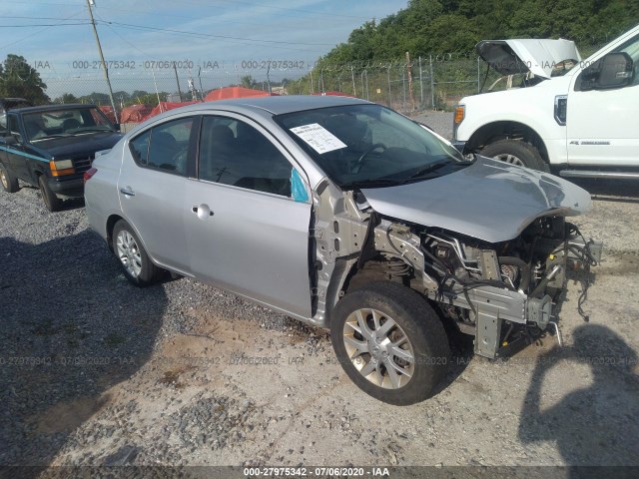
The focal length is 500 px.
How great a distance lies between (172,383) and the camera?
344 centimetres

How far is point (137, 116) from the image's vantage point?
73.5 ft

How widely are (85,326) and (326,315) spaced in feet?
7.66

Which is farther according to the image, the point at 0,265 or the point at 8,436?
the point at 0,265

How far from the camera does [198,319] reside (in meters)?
4.29

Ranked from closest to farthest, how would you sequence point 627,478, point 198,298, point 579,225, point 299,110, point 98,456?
point 627,478, point 98,456, point 299,110, point 198,298, point 579,225

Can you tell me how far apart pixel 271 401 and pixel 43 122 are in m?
8.24

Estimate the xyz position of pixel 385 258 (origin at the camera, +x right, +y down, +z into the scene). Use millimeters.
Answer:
(415, 122, 3141)

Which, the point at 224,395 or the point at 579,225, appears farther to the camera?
the point at 579,225

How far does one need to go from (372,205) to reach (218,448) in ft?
5.36

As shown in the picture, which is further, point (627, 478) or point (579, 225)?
point (579, 225)

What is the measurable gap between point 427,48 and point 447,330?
45720 millimetres

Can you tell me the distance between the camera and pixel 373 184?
10.4 feet

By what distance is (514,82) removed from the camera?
910 cm

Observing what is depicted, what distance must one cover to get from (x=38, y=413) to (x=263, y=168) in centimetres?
216

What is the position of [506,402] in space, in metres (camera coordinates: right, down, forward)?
(1.10, 0.96, 2.95)

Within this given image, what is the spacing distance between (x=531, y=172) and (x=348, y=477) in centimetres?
262

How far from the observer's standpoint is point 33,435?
302 cm

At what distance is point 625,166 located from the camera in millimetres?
5543

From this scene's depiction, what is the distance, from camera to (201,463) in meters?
2.71

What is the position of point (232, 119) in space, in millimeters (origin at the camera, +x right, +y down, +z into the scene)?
(-646, -889, 3717)

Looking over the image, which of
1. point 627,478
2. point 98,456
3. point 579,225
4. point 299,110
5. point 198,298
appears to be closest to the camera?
point 627,478

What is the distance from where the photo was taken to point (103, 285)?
203 inches
